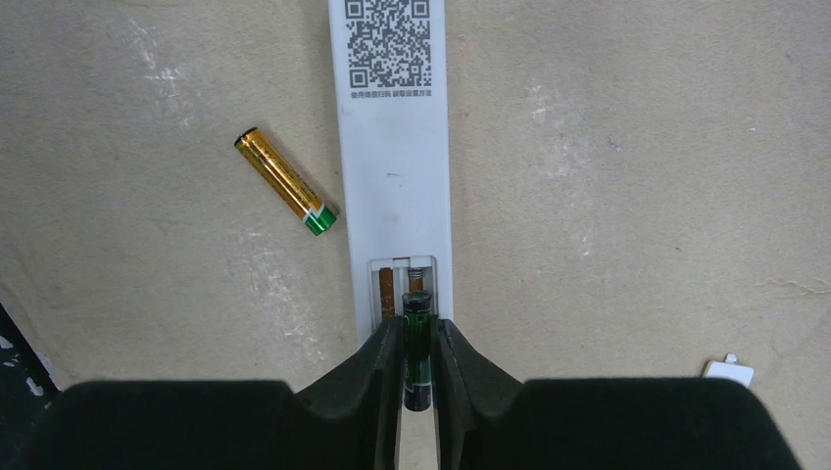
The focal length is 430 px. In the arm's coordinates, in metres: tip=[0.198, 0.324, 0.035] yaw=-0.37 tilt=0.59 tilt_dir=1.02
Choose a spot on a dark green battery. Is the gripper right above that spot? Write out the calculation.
Dark green battery: pixel (416, 301)
Going straight down, the gripper lands at: (418, 316)
Error right in the picture ~ -0.001 m
Error up in the picture ~ 0.007 m
Picture right, in the arm's axes = (cos(yaw), sin(yaw)) = (cos(-0.37), sin(-0.37)) = (0.932, -0.362)
Picture up, in the arm's axes = (-sin(yaw), cos(yaw)) = (0.362, 0.932)
Move = error right * picture right + error up * picture up = -0.001 * (0.932, -0.362) + 0.007 * (0.362, 0.932) = (0.002, 0.007) m
New position = tip + move = (0.198, 0.324) + (0.002, 0.007) = (0.200, 0.331) m
Distance to move = sqrt(0.002**2 + 0.007**2) = 0.007 m
Lined up (within 0.02 m)? 0.007 < 0.02, so yes
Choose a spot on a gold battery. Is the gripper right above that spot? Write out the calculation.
Gold battery: pixel (252, 144)
Going straight down, the gripper lands at: (418, 316)
Error right in the picture ~ -0.054 m
Error up in the picture ~ 0.059 m
Picture right, in the arm's axes = (cos(yaw), sin(yaw)) = (cos(-0.37), sin(-0.37)) = (0.932, -0.362)
Picture up, in the arm's axes = (-sin(yaw), cos(yaw)) = (0.362, 0.932)
Move = error right * picture right + error up * picture up = -0.054 * (0.932, -0.362) + 0.059 * (0.362, 0.932) = (-0.029, 0.075) m
New position = tip + move = (0.198, 0.324) + (-0.029, 0.075) = (0.169, 0.399) m
Distance to move = sqrt((-0.029)**2 + 0.075**2) = 0.080 m
Lined up (within 0.02 m)? 0.080 >= 0.02, so no
